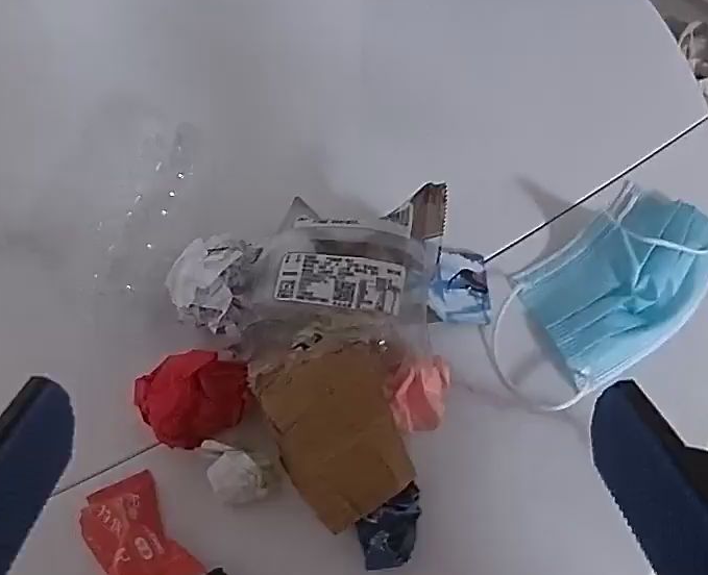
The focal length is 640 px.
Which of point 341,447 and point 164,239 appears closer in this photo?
point 341,447

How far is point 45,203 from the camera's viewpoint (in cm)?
40.7

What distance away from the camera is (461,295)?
1.218ft

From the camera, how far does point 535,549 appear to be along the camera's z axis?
305 mm

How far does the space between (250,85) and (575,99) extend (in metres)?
0.25

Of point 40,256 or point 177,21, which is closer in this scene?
point 40,256

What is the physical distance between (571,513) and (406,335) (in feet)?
0.43

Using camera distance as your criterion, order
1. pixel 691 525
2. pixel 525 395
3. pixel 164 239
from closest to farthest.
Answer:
pixel 691 525
pixel 525 395
pixel 164 239

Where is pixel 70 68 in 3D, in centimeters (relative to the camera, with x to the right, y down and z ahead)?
(-23.7, -17.9, 47.7)

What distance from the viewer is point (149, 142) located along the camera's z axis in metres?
0.43

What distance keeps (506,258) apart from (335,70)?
0.658ft

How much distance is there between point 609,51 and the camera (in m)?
0.49

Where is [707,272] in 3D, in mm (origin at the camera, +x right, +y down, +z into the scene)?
(225, -4, 367)

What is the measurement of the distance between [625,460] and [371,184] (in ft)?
1.09

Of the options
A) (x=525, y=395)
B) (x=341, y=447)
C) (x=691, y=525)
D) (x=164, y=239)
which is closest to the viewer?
(x=691, y=525)

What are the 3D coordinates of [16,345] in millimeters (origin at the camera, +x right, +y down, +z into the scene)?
(-205, 40, 355)

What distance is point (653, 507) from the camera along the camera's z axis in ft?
0.29

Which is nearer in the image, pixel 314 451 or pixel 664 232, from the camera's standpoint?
pixel 314 451

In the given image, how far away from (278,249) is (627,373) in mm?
212

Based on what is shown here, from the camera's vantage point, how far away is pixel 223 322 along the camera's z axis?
1.086 ft

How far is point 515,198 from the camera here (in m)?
0.41

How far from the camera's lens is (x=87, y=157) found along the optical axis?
428mm

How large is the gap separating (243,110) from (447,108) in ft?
0.49
